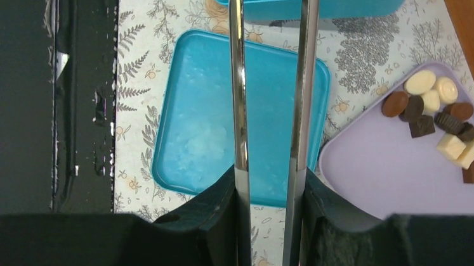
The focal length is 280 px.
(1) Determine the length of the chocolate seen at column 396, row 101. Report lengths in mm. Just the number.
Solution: 38
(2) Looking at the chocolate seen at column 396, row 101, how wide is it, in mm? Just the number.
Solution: 26
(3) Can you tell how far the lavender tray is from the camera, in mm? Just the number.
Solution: 354
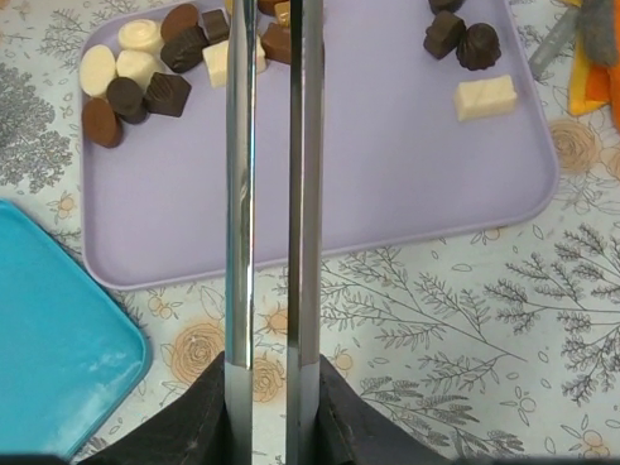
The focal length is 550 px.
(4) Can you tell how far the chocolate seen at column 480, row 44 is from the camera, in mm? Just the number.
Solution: 351
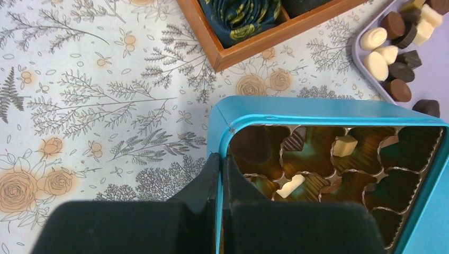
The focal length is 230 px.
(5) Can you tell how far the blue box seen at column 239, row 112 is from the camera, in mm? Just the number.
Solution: 145
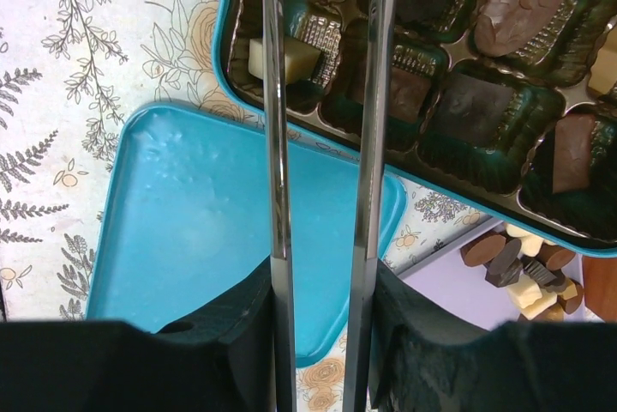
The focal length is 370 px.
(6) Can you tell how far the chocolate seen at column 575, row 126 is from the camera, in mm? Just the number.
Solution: 143
